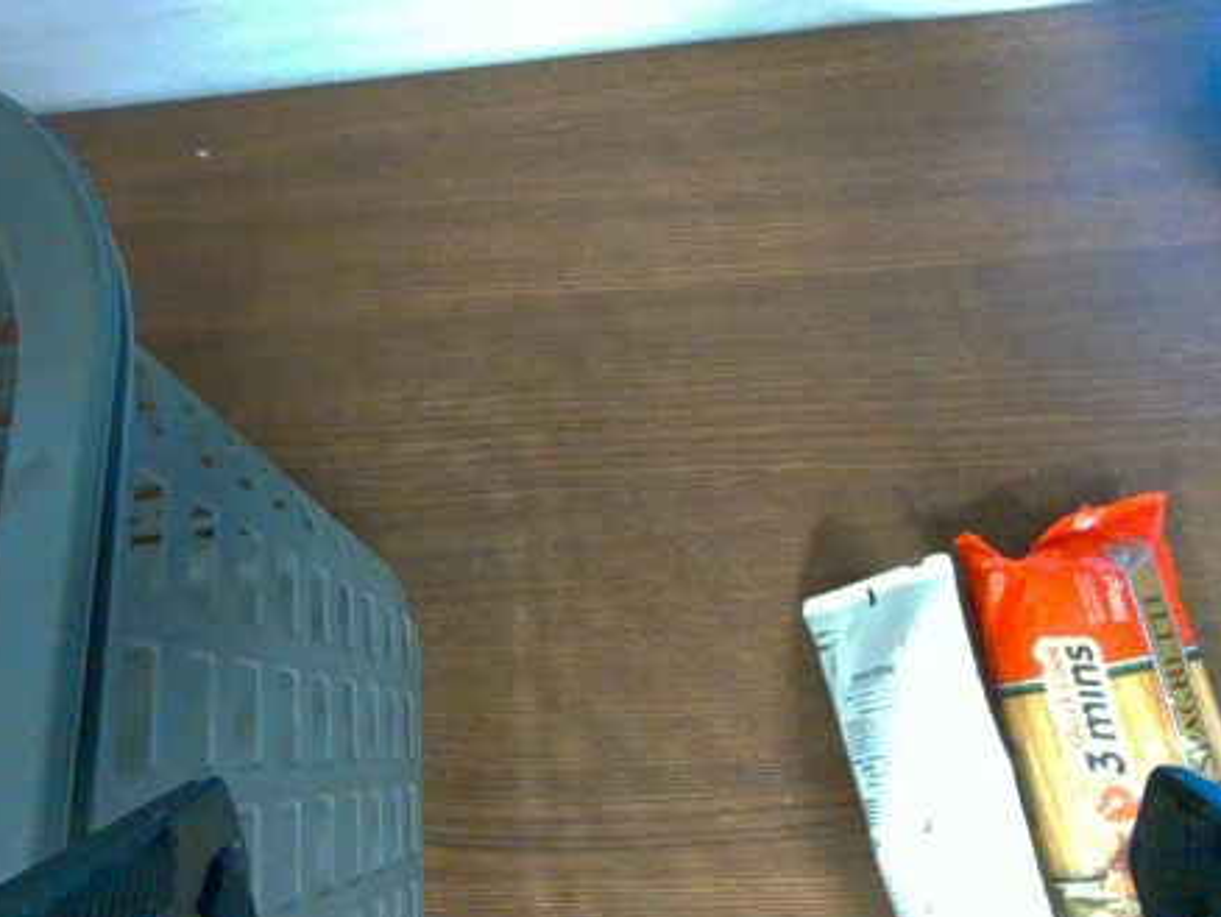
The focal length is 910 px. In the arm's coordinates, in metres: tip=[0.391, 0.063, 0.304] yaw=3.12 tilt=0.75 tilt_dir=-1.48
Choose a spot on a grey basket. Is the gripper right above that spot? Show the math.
Grey basket: at (57, 530)
Going straight down, the gripper lands at: (767, 785)
Gap right in the image ≈ -0.106 m
Gap up in the image ≈ 0.042 m
Image right, in the arm's axes = (cos(yaw), sin(yaw)) = (cos(3.12), sin(3.12)) = (-1.000, 0.022)
Image up, in the arm's axes = (-sin(yaw), cos(yaw)) = (-0.022, -1.000)
Move = gap right × image right + gap up × image up = -0.106 × (-1.000, 0.022) + 0.042 × (-0.022, -1.000) = (0.105, -0.044) m
New position = tip + move = (0.391, 0.063) + (0.105, -0.044) = (0.496, 0.019) m
Length of the move = √(0.105² + (-0.044)²) = 0.114 m
Lined up (within 0.02 m)? 0.114 ≥ 0.02, so no
